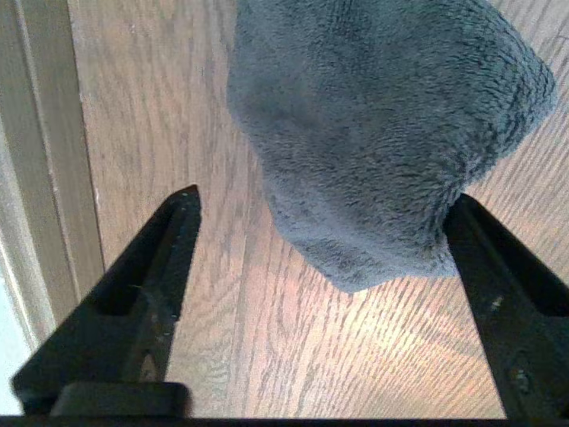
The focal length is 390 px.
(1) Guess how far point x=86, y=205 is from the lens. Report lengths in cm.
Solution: 29.2
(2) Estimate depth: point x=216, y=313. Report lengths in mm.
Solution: 337
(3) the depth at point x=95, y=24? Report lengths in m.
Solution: 0.206
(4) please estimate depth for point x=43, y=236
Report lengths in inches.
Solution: 10.2
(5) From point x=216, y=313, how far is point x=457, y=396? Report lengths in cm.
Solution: 22.2
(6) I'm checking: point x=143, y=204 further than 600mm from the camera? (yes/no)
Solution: No.
